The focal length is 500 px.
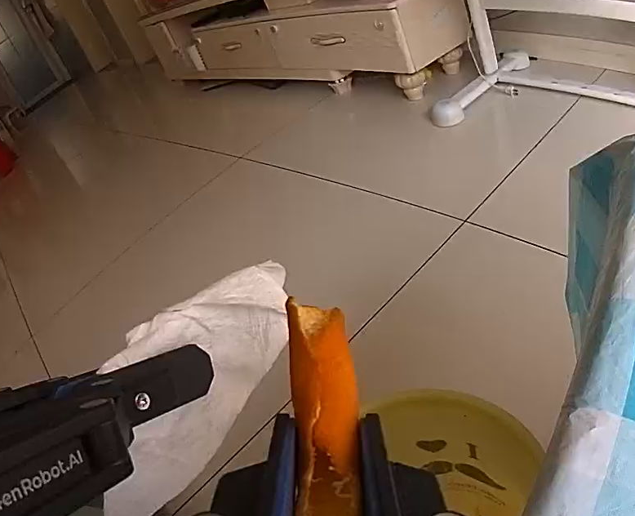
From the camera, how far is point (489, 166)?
3.371 feet

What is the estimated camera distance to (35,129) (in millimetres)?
3492

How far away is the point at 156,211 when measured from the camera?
4.694 feet

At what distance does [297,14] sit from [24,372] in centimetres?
128.6

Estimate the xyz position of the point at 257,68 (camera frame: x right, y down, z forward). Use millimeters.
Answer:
(-227, -719, 1803)

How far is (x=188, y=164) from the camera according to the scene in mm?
1605

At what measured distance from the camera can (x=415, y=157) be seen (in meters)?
1.15

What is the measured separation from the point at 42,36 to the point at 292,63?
12.847 feet

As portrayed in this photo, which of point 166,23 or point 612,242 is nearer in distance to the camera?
point 612,242

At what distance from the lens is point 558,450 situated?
15.6cm

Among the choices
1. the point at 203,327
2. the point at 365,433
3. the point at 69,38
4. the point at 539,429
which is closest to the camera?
the point at 365,433

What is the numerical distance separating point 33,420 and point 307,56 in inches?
63.49

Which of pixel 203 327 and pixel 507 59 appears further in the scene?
pixel 507 59

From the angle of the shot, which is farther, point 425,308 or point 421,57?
point 421,57

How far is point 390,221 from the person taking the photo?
3.278ft

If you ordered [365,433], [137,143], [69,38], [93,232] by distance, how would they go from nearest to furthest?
[365,433]
[93,232]
[137,143]
[69,38]

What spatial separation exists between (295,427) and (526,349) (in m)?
0.65

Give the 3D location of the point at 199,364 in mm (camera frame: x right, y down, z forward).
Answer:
(-39, 34, 159)

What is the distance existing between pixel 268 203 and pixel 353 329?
498 millimetres

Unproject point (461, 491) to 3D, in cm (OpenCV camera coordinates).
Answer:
(15.4, 24.6, 47.7)

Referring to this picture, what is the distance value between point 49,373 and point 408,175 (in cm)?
95.0

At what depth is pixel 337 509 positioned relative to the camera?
0.316 ft

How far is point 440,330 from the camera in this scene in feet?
2.48
